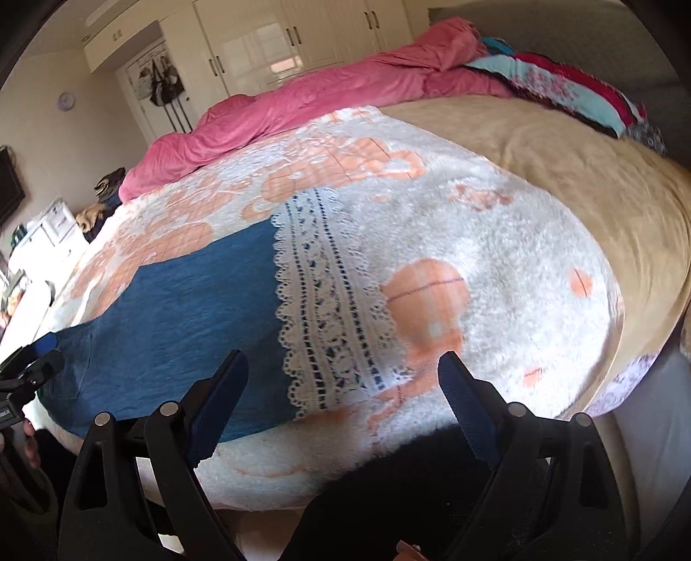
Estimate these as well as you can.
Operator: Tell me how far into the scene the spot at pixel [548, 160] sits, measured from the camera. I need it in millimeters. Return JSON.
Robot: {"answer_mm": 260}
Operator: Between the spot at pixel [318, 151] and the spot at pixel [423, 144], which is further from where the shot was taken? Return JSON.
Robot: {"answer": "spot at pixel [318, 151]"}
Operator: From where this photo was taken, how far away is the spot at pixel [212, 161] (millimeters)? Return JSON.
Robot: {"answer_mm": 747}
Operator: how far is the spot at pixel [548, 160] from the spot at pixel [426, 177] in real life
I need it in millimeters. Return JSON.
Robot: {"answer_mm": 199}
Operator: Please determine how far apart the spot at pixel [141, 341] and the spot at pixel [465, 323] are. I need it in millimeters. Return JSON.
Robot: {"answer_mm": 287}
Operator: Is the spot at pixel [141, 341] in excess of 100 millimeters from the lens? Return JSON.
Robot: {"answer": true}
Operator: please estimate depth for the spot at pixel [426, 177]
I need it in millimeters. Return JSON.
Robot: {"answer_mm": 282}
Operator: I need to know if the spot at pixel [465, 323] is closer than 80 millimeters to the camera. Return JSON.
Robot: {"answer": false}
